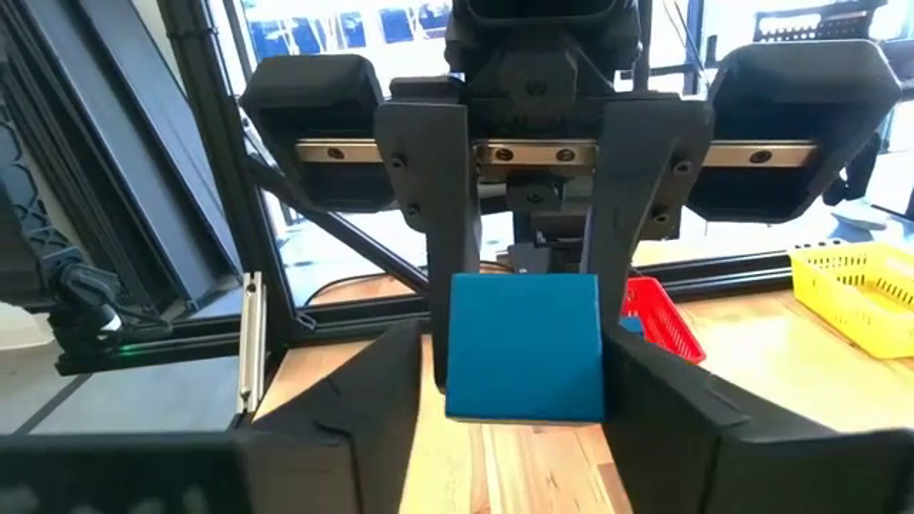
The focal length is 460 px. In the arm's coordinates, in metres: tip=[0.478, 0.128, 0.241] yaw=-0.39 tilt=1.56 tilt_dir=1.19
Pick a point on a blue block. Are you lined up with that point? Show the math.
Blue block: at (524, 351)
Where the gripper would land, going straight down: (510, 335)
Error right in the image ≈ 0.002 m
Error up in the image ≈ -0.013 m
Image right, in the arm's axes = (cos(yaw), sin(yaw)) = (cos(-0.39), sin(-0.39)) = (0.925, -0.380)
Image up, in the arm's axes = (-sin(yaw), cos(yaw)) = (0.380, 0.925)
Move = error right * image right + error up * image up = 0.002 * (0.925, -0.380) + (-0.013) * (0.380, 0.925) = (-0.003, -0.013) m
Target = tip + move = (0.478, 0.128) + (-0.003, -0.013) = (0.475, 0.115) m
Length of the move = sqrt((-0.003)^2 + (-0.013)^2) = 0.013 m
Lined up (within 0.02 m)? 0.013 < 0.02, so yes
